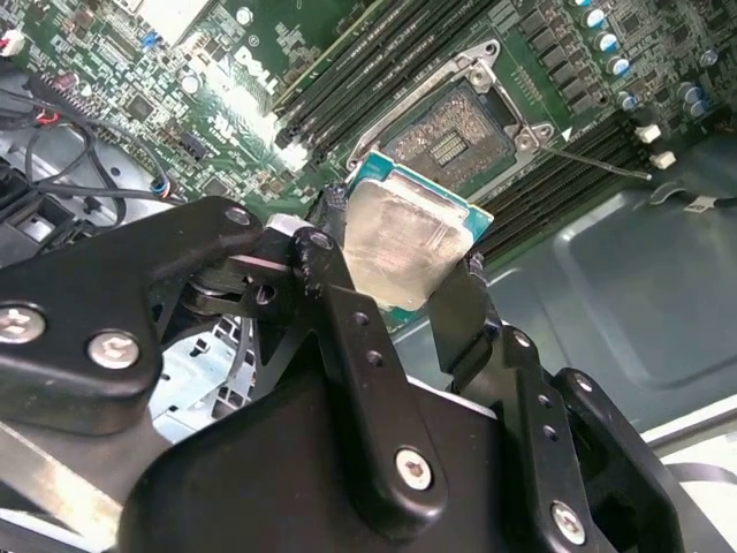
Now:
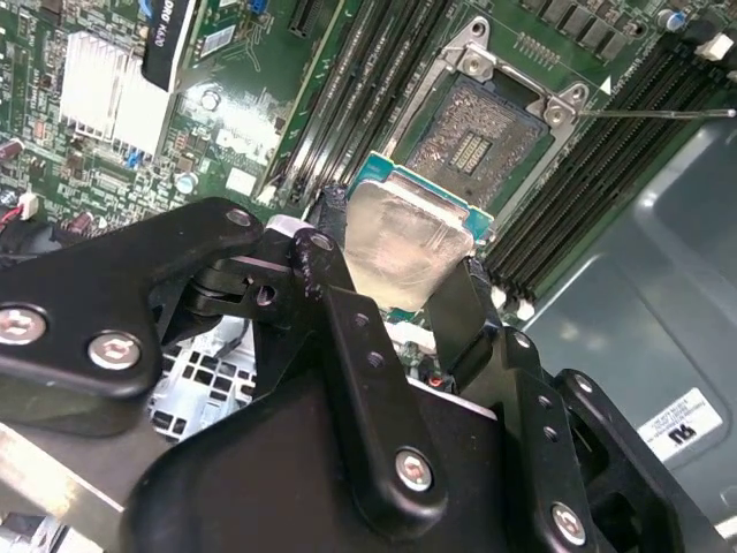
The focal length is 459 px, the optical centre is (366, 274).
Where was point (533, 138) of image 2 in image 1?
[501, 155]
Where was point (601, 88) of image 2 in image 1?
[563, 134]
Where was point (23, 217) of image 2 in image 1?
[3, 52]
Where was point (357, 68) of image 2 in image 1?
[384, 41]
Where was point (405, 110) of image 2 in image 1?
[410, 92]
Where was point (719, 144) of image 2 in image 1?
[628, 209]
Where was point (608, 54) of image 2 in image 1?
[576, 109]
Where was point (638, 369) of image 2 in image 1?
hidden
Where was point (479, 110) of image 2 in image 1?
[468, 115]
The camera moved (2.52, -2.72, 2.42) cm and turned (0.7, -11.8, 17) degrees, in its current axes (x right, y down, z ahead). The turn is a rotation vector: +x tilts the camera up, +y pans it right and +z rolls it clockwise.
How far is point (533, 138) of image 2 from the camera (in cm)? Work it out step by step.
In image 1: (501, 155)
Lens distortion: small
Without the rotation = (501, 155) rotated by (-0.7, 11.8, -17) degrees = (565, 101)
Disparity in y = 101 − 138 = -37 px
Pixels from centre = 101 − 274 = -173 px
Depth = (focal length × move down − pixels from centre × move ahead) ÷ disparity = (459 × (-2.72) − (-173) × 2.42) ÷ (-37) = (-1248.48 − (-418.66)) ÷ (-37) = -829.82 ÷ (-37) = 22.4 cm
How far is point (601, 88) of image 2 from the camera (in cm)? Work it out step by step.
In image 1: (563, 134)
Lens distortion: small
Without the rotation = (563, 134) rotated by (-0.7, 11.8, -17) degrees = (628, 54)
Disparity in y = 54 − 88 = -34 px
Pixels from centre = 54 − 274 = -220 px
Depth = (focal length × move down − pixels from centre × move ahead) ÷ disparity = (459 × (-2.72) − (-220) × 2.42) ÷ (-34) = (-1248.48 − (-532.4)) ÷ (-34) = -716.08 ÷ (-34) = 21.1 cm
